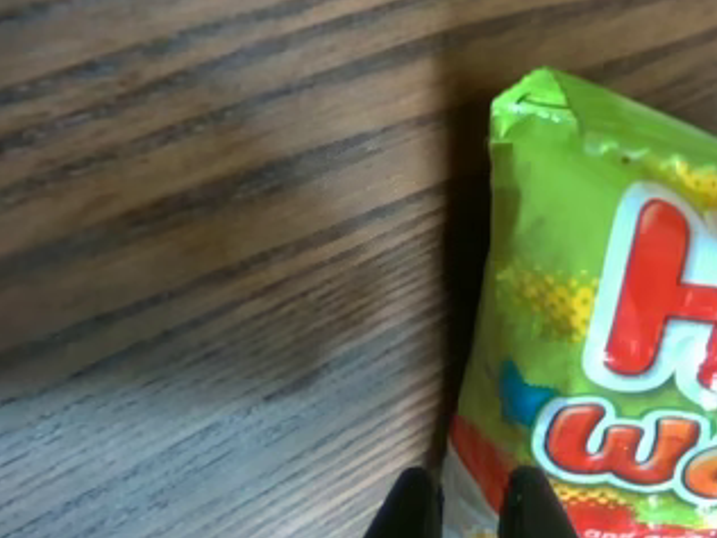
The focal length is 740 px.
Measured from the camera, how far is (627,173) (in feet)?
0.26

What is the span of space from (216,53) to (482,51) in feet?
0.10

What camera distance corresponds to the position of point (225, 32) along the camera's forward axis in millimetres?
66

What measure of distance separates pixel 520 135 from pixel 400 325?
0.04 meters

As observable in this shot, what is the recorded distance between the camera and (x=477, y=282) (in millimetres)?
108

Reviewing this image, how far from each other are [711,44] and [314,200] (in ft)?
0.22

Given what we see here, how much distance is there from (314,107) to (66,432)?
0.04 metres

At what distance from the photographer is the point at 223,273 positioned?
0.08 metres

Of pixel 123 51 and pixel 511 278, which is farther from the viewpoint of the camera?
pixel 511 278

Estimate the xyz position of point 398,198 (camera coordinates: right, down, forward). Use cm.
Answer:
(0.5, -0.9, 8.9)

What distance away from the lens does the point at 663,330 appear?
3.24 inches

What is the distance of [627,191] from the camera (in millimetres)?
78

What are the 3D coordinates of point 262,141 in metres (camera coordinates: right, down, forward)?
(-0.009, -0.013, 0.075)

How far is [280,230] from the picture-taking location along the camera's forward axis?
0.272 ft

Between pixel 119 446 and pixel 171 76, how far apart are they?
1.79 inches

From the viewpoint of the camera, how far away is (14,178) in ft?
0.21

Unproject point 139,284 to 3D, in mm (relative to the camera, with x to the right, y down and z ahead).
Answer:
(-21, 2, 78)

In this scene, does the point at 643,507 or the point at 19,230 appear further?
the point at 643,507

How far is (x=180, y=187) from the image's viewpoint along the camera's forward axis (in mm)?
73

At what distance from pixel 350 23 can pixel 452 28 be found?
13 millimetres
